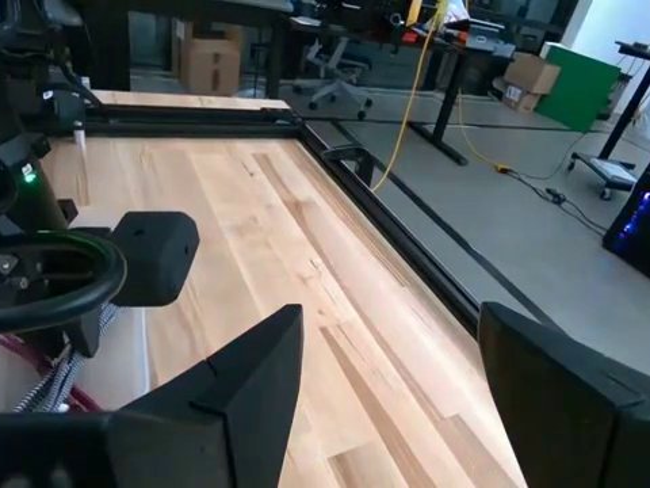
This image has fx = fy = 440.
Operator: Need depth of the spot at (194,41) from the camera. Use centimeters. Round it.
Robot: 281 cm.
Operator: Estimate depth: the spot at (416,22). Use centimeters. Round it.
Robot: 233 cm.
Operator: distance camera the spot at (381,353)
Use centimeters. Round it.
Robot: 38 cm.
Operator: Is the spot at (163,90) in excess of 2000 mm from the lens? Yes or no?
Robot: Yes.
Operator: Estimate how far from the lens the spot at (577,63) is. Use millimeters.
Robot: 4090 mm.
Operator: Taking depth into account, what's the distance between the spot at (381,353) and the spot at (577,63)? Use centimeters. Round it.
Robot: 481 cm.
